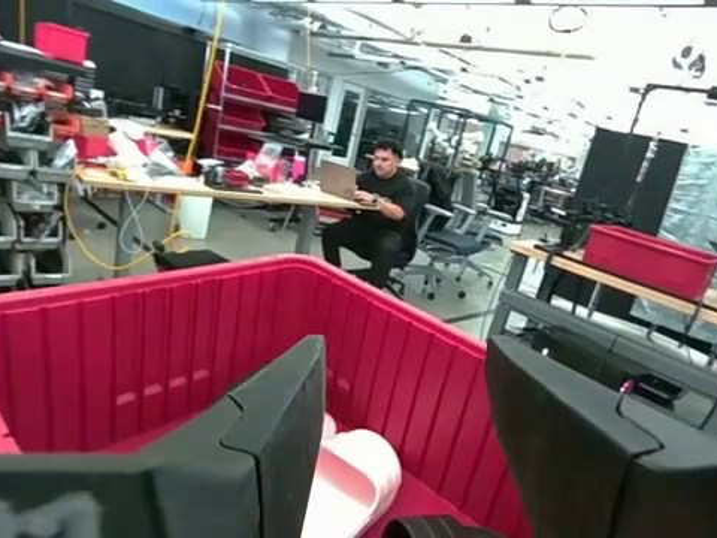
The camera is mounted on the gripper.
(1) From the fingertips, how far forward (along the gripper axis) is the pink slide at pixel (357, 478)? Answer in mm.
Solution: 302 mm
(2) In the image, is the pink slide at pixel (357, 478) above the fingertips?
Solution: no
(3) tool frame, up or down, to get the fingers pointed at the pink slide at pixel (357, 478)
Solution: down
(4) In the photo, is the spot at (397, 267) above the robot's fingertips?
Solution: yes
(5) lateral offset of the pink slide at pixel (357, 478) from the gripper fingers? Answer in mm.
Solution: left: 11 mm
